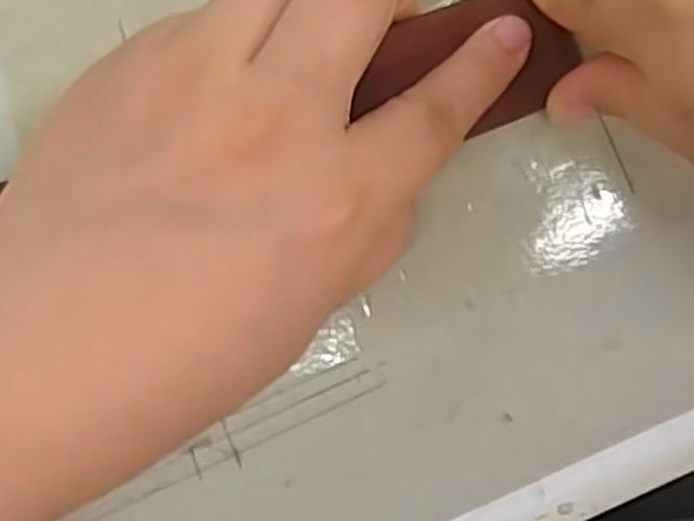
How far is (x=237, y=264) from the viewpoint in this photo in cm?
17.9

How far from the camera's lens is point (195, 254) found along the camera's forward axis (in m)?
0.178

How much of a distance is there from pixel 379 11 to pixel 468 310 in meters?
0.088

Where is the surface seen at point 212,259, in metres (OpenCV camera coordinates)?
(-0.026, -0.001, 0.179)

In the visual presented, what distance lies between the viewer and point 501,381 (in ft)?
0.784

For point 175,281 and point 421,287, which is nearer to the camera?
point 175,281

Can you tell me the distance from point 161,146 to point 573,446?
0.451 feet

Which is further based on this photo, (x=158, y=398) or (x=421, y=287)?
(x=421, y=287)

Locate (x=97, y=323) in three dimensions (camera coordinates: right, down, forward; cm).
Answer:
(-4.8, 1.1, 17.6)

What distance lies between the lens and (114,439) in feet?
0.590

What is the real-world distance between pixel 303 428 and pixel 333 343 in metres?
0.024

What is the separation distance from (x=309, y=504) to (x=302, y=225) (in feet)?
0.323

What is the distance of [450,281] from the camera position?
240 mm

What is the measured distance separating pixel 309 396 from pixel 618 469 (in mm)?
85

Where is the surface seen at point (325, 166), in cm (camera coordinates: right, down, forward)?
(-0.4, -2.0, 18.3)

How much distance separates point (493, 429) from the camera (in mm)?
242

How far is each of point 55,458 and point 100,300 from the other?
0.030 meters

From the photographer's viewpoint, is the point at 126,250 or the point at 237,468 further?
the point at 237,468

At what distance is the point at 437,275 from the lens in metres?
0.240

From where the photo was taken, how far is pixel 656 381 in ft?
0.780

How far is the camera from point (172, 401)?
18.2cm
